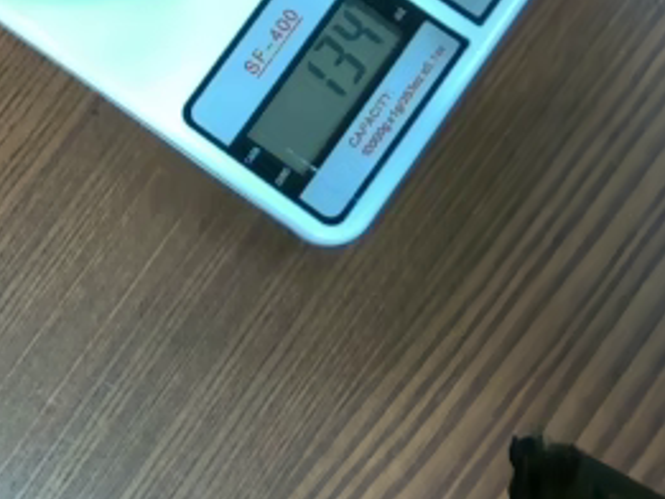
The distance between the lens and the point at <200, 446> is 249 millimetres.
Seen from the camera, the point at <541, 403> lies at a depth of 262 millimetres.
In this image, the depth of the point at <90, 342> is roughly 247 millimetres.
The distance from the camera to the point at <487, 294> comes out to 262 millimetres.
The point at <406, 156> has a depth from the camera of 246 millimetres.
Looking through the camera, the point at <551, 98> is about 269 millimetres away.
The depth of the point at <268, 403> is 252 millimetres.
